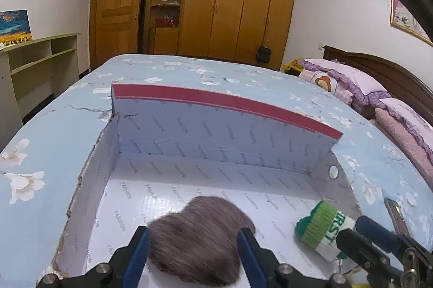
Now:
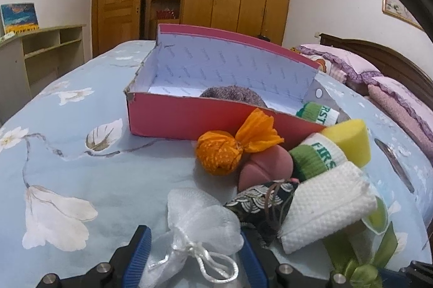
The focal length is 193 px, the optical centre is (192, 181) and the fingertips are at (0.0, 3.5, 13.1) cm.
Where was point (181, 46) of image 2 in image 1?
[147, 115]
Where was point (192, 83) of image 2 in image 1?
[164, 171]
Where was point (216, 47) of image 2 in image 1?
[197, 115]
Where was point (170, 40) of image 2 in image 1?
[130, 108]
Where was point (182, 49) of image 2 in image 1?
[149, 119]
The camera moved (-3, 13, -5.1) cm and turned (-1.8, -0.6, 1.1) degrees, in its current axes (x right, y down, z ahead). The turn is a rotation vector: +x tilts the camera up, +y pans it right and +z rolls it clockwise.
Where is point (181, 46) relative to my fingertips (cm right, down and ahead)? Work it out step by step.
In image 1: (147, 115)
Lens distortion: too large to triangulate
Depth by eye ≈ 23.8 cm
Right of the camera ≈ -1.6 cm
Down from the camera ≈ -20.4 cm
Offset = (right, down, depth) - fingertips = (-1.6, -20.4, 23.8) - (0.0, 3.5, 13.1) = (-1.6, -23.9, 10.7) cm
Would closing now pinch that exact spot? no
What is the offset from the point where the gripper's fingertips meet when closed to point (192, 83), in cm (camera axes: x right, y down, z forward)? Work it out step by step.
In image 1: (164, 171)
Lens distortion: too large to triangulate
Depth by eye ≈ 26.8 cm
Right of the camera ≈ 0.1 cm
Down from the camera ≈ -14.9 cm
Offset = (right, down, depth) - fingertips = (0.1, -14.9, 26.8) - (0.0, 3.5, 13.1) = (0.1, -18.4, 13.7) cm
Would closing now pinch that exact spot? no
